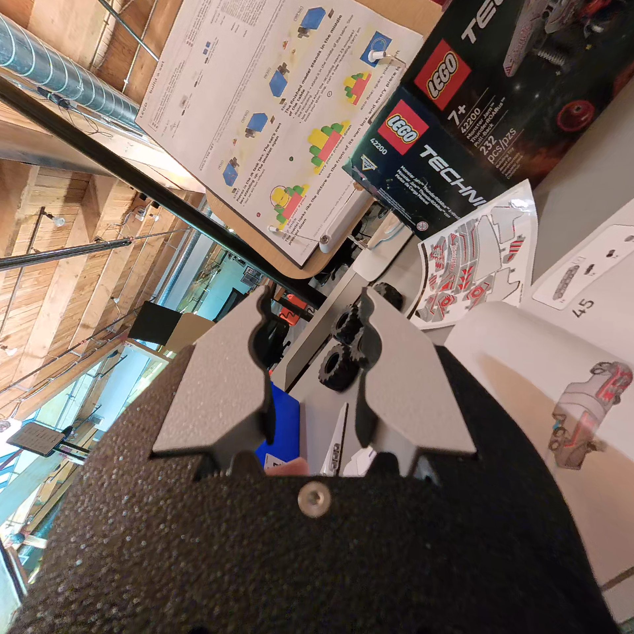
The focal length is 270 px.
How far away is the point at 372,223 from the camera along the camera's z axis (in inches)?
85.77

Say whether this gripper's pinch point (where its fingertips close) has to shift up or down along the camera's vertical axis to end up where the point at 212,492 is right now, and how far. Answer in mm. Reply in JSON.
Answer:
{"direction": "down", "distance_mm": 48}

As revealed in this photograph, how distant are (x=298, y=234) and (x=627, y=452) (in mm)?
344

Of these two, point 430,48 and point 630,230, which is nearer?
point 630,230

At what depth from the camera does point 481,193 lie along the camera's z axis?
229 mm

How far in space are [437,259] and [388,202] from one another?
0.078 meters

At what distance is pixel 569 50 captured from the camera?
18.8cm

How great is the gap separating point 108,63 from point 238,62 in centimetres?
422.5

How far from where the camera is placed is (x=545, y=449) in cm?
10.6

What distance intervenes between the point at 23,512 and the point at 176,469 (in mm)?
7168

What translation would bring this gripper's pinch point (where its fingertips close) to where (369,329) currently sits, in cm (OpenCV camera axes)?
(2.1, 1.9, -4.7)

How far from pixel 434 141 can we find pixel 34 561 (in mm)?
6934

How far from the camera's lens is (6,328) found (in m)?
3.836

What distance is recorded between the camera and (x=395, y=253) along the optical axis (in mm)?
391

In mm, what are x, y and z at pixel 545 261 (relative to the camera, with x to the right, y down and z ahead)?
(151, -37, 176)

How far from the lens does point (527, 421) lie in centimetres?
11.6

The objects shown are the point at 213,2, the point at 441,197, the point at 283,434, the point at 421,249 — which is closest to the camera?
the point at 441,197

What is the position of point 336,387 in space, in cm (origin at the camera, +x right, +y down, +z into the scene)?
(2.3, 8.1, 30.6)

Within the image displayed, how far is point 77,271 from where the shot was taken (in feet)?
13.765

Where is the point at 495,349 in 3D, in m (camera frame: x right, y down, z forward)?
(0.097, 0.017, 0.144)

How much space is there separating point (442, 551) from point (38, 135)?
11.024ft

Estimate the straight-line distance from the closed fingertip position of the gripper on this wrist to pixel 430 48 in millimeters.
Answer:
190

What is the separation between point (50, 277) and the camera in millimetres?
4117

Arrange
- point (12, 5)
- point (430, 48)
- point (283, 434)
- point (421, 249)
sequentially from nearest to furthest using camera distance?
1. point (430, 48)
2. point (421, 249)
3. point (283, 434)
4. point (12, 5)

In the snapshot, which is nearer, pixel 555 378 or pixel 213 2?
pixel 555 378

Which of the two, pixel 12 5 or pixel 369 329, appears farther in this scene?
pixel 12 5

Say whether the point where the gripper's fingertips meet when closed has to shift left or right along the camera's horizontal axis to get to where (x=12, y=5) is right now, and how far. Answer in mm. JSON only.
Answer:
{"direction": "left", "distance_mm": 2321}
